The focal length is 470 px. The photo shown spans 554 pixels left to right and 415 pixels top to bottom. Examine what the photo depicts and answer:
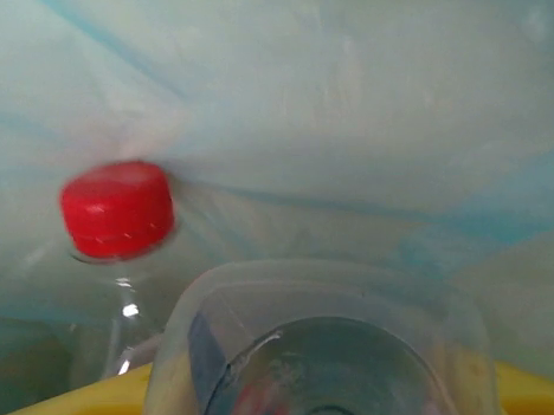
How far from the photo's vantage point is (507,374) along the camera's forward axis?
0.245 ft

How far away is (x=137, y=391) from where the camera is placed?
0.248ft

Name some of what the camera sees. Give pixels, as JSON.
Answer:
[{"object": "clear bottle", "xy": [328, 377]}, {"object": "red-capped bottle", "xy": [115, 212]}]

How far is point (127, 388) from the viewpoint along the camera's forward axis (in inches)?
3.02

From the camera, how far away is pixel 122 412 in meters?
0.07

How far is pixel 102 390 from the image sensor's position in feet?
0.25
